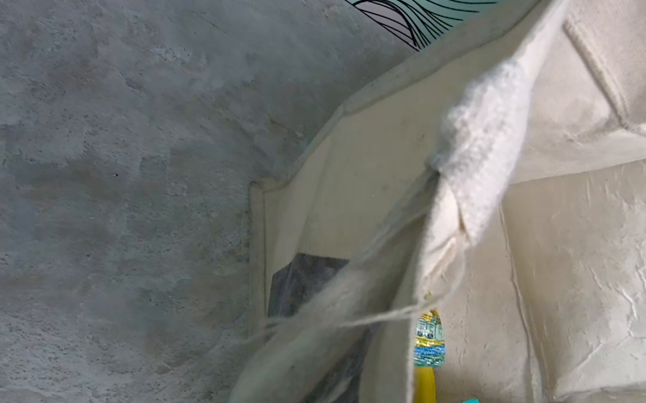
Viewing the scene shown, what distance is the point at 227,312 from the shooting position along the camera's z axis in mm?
319

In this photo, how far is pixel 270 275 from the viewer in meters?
0.324

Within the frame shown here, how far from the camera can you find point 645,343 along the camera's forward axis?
229mm

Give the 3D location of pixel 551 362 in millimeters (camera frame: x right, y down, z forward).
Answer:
(182, 120, 283)

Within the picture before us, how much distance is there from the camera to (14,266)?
0.897 feet

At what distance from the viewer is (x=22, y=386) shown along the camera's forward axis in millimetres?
252

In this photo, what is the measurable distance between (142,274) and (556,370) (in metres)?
0.315

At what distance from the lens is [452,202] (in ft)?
0.264

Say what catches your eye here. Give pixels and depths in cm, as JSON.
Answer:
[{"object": "grocery bag", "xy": [603, 277], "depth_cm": 24.1}]

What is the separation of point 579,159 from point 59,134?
1.111 feet

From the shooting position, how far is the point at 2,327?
0.259 m

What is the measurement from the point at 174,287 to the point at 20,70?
170 millimetres

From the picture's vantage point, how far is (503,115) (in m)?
0.083

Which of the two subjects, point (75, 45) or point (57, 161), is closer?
point (57, 161)

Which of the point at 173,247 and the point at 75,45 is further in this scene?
the point at 75,45

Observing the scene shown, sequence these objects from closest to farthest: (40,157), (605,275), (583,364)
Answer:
(605,275)
(583,364)
(40,157)

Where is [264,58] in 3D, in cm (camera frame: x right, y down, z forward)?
(-5.3, -13.2, 43.6)

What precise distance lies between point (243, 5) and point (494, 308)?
0.371m
